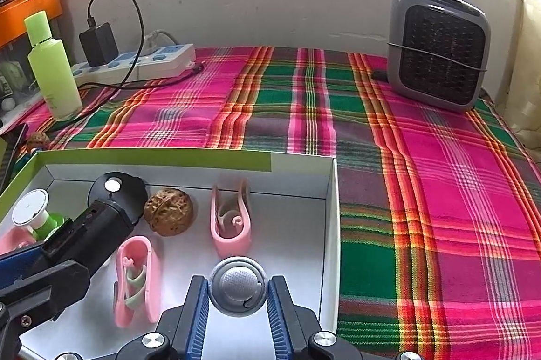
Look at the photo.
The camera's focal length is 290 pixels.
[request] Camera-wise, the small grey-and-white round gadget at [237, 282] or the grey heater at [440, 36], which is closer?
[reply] The small grey-and-white round gadget, by the look of it.
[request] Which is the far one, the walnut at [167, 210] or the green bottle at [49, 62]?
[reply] The green bottle is further.
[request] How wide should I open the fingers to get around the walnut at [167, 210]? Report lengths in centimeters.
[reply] Roughly 2.9 cm.
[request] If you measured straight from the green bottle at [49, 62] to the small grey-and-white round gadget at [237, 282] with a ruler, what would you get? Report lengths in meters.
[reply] Approximately 0.343 m.
